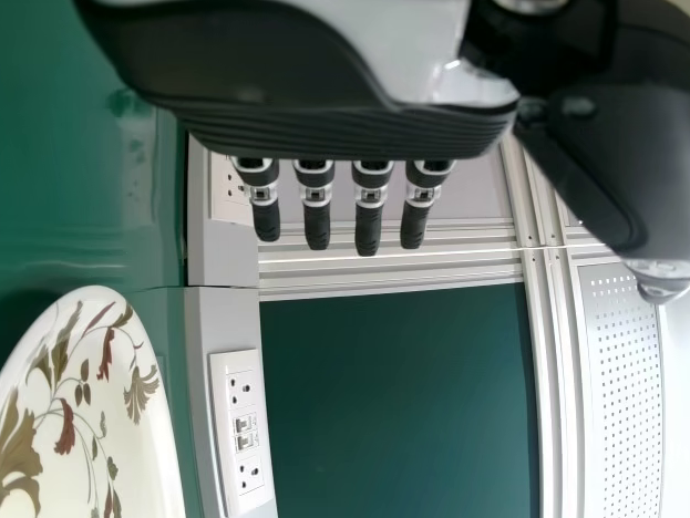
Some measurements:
Do you think the spot at [115, 261] or the spot at [39, 62] is closer to the camera? The spot at [39, 62] is the nearer one.
what's the cream thing with the leafy floral pattern? give it as json with the key "object" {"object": "plate"}
is the big flat panel framed by pale metal strips bright red or dark red? one word green
can you describe what's going on in this picture overall? a black and grey robot hand with four fingers hangs down from the top of the frame, over a shiny green surface and an office-style partition. a cream plate with a leaf pattern is partly in view at the lower left, and white panels with sockets and switches run along the partition. there's also a perforated light panel on the right.
